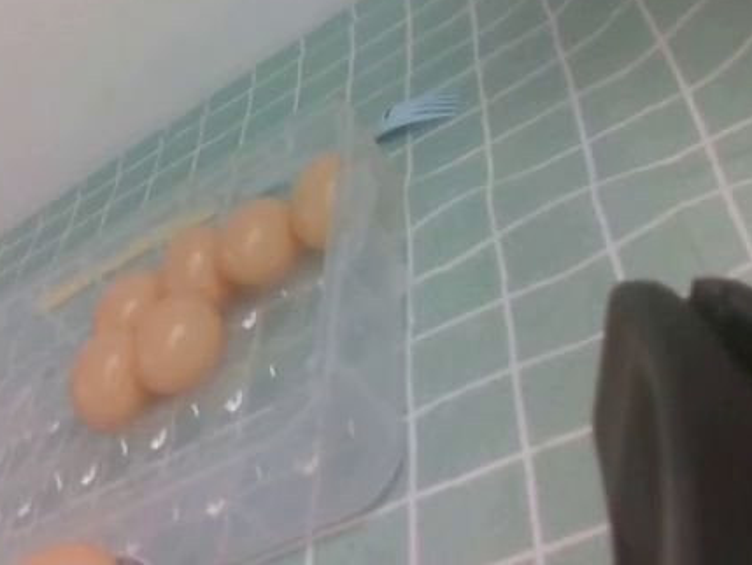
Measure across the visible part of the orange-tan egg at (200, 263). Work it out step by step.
Real size ≈ 3.6 cm
Endpoints: (192, 292), (212, 228)
Size in pixels = √((212 - 192)² + (292 - 228)²) = 67 px
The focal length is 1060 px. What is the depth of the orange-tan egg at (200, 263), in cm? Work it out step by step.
Distance from the camera = focal length · real size / size in pixels = 1060 · 3.6 / 67 = 57.0 cm
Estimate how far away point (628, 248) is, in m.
0.396
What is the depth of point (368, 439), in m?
0.386
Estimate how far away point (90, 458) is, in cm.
55.8
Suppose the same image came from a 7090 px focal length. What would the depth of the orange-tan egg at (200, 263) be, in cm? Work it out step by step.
Distance from the camera = focal length · real size / size in pixels = 7090 · 3.6 / 67 = 381.0 cm
